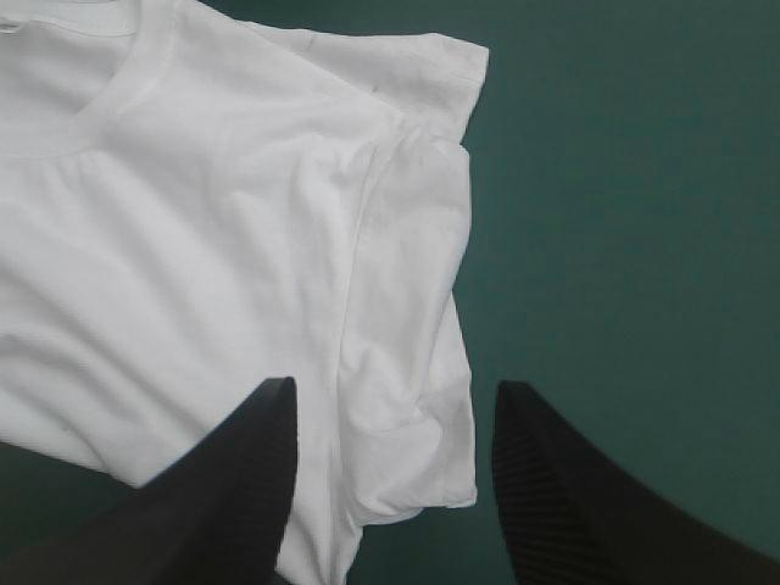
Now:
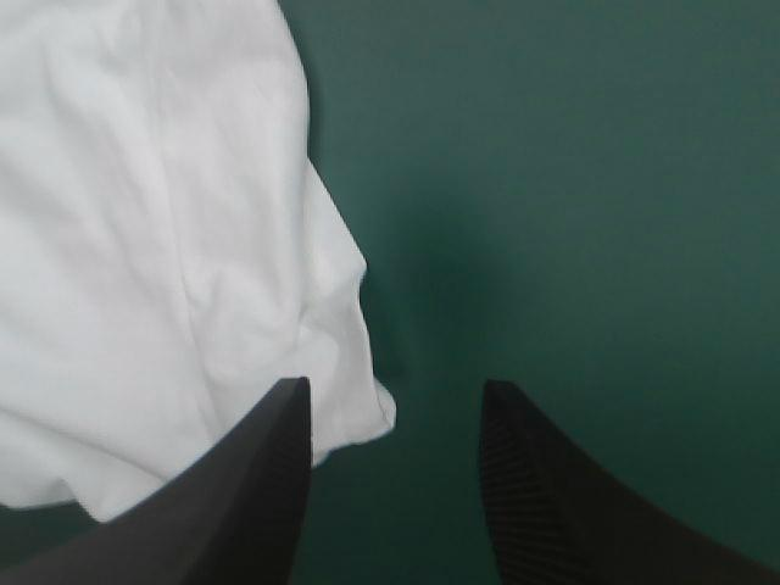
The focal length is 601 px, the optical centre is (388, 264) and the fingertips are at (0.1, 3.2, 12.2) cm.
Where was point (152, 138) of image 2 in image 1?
[352, 238]
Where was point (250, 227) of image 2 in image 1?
[401, 321]
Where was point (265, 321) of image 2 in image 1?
[394, 395]
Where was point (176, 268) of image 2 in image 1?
[338, 336]
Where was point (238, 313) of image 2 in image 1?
[377, 384]
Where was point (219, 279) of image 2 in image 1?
[368, 354]
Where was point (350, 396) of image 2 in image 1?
[451, 468]
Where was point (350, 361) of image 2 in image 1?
[454, 442]
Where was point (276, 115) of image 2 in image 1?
[446, 247]
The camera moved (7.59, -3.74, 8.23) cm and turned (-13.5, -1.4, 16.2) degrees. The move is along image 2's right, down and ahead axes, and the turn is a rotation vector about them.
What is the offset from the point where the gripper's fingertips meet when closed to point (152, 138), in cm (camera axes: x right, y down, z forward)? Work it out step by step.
Match in image 1: (352, 238)
Lens distortion: small
Corrected for the turn = (352, 238) rotated by (13.5, 1.4, -16.2) degrees = (339, 104)
Disparity in x = 339 − 152 = 187 px
Pixels from centre = 339 − 388 = -49 px
Depth = (focal length × move right − pixels from centre × move ahead) ÷ disparity = (601 × 7.59 − (-49) × 8.23) ÷ 187 = (4561.59 − (-403.27)) ÷ 187 = 4964.86 ÷ 187 = 26.6 cm
Right of the camera = (x − centre x) × depth ÷ focal length = (152 − 388) × 26.6 ÷ 601 = -10.4 cm
Down from the camera = (y − centre y) × depth ÷ focal length = (138 − 264) × 26.6 ÷ 601 = -5.6 cm
Offset = (right, down, depth) − fingertips = (-10.4, -5.6, 26.6) − (0.1, 3.2, 12.2) = (-10.5, -8.8, 14.4) cm
Between the fingers? no
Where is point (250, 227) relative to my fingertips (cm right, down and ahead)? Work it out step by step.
Match in image 1: (401, 321)
Lens distortion: small
Corrected for the turn = (401, 321) rotated by (13.5, 1.4, -16.2) degrees = (411, 172)
Disparity in x = 411 − 250 = 161 px
Pixels from centre = 411 − 388 = 23 px
Depth = (focal length × move right − pixels from centre × move ahead) ÷ disparity = (601 × 7.59 − 23 × 8.23) ÷ 161 = (4561.59 − 189.29) ÷ 161 = 4372.3 ÷ 161 = 27.2 cm
Right of the camera = (x − centre x) × depth ÷ focal length = (250 − 388) × 27.2 ÷ 601 = -6.2 cm
Down from the camera = (y − centre y) × depth ÷ focal length = (227 − 264) × 27.2 ÷ 601 = -1.7 cm
Offset = (right, down, depth) − fingertips = (-6.2, -1.7, 27.2) − (0.1, 3.2, 12.2) = (-6.3, -4.9, 15.0) cm
Between the fingers? no
